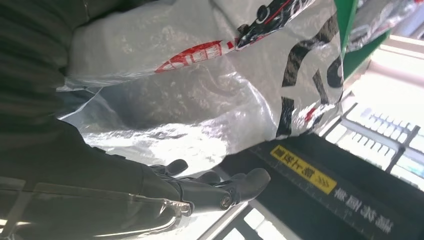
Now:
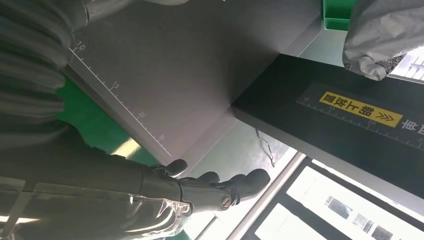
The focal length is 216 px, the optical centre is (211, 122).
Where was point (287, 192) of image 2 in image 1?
[245, 218]
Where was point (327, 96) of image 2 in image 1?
[277, 150]
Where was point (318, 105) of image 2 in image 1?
[268, 157]
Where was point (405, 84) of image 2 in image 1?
[344, 153]
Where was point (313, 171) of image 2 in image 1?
hidden
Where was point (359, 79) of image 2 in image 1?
[309, 139]
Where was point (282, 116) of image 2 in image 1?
[233, 161]
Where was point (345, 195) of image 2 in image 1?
hidden
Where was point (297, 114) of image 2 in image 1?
[247, 162]
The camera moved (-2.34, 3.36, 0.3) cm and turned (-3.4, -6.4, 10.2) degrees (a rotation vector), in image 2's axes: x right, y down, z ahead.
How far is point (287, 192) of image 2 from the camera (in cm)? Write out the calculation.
In image 1: (245, 218)
Lens distortion: small
Corrected for the turn = (245, 218) rotated by (3.4, 6.4, -10.2) degrees = (285, 196)
Disparity in y = 196 - 192 = 4 px, too small to triangulate
Depth by eye ≈ 177.0 cm
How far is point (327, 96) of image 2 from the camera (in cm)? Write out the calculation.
In image 1: (277, 150)
Lens distortion: small
Corrected for the turn = (277, 150) rotated by (3.4, 6.4, -10.2) degrees = (307, 123)
Disparity in y = 123 - 96 = 27 px
Pixels from centre = 123 - 122 = 1 px
Depth = (focal length · move down - pixels from centre · move ahead) / disparity = (216 · 3.36 - 1 · 0.3) / 27 = (725.76 - 0.3) / 27 = 725.46 / 27 = 26.9 cm
